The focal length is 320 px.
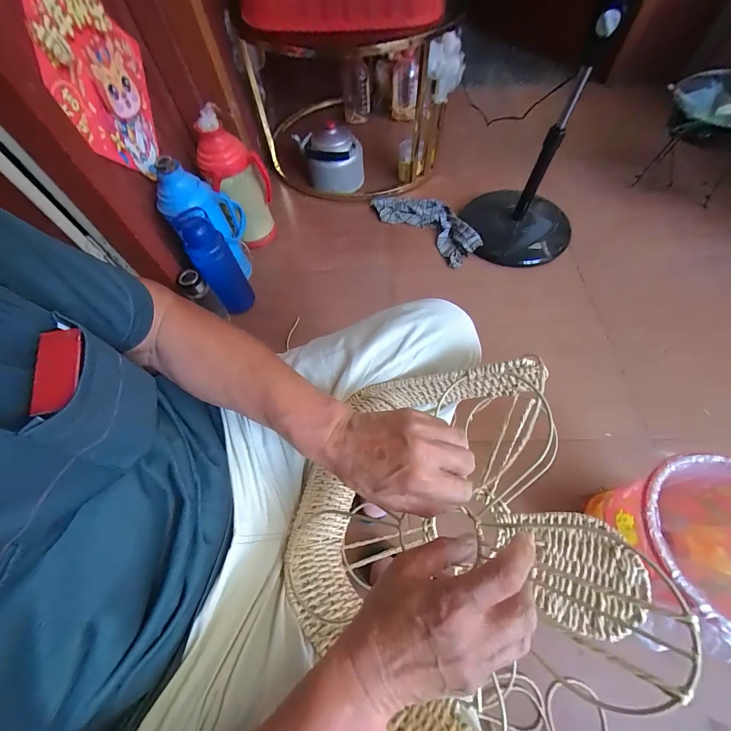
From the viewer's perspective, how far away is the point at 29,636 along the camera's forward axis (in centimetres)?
19.7

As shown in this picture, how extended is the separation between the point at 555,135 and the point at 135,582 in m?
1.236

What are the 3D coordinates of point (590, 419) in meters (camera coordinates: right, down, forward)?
(0.560, 0.134, 0.803)

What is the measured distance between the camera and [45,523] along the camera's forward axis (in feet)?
0.646

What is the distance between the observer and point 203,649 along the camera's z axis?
0.997ft

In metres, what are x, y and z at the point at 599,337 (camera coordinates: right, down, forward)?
(0.614, -0.074, 0.846)

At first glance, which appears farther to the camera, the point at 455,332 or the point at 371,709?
the point at 455,332

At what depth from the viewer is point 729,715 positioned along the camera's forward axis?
21.86 inches

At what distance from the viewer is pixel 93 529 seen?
236 millimetres

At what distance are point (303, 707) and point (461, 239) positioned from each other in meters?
1.153

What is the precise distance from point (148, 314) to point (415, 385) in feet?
0.941

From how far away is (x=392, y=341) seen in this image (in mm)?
382

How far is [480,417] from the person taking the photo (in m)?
0.800

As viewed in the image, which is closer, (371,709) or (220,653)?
(371,709)

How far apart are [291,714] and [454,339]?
35.8 cm

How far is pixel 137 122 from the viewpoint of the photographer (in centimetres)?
78.9

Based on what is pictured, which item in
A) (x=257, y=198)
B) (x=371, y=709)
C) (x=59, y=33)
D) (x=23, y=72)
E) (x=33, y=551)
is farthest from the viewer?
(x=257, y=198)

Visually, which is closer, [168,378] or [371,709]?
[371,709]

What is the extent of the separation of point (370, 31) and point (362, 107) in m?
0.615

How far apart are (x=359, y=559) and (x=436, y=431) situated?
0.275 m

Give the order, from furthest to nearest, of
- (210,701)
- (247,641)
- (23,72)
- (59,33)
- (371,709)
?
(59,33) > (23,72) > (247,641) > (210,701) > (371,709)

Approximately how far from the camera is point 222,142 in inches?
34.28

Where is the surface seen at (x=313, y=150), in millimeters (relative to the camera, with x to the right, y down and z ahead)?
(-182, -754, 1130)
